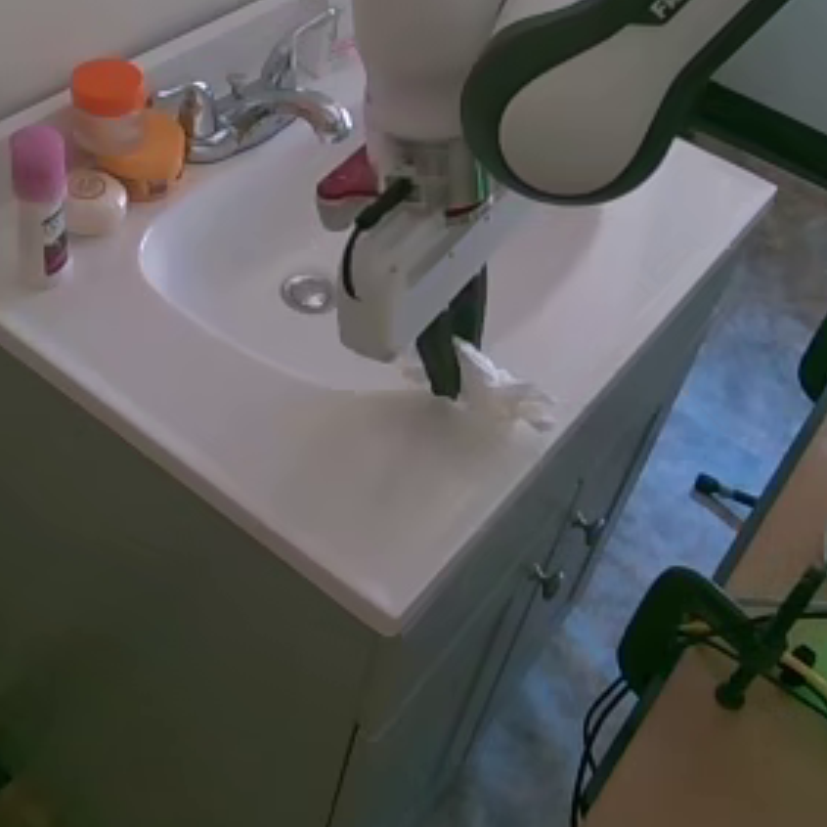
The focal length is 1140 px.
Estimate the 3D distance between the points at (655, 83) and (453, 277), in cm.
23.6
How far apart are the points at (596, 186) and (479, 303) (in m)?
0.249
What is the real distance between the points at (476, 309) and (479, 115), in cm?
25.3
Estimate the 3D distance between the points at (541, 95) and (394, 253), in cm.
16.0
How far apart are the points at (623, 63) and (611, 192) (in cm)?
6.7
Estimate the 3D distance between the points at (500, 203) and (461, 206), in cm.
6.5
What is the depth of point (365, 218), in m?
0.646
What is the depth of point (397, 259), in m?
0.656
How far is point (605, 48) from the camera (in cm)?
50.7
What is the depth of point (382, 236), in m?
0.660
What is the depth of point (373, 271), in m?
0.653
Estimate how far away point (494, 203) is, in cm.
74.1
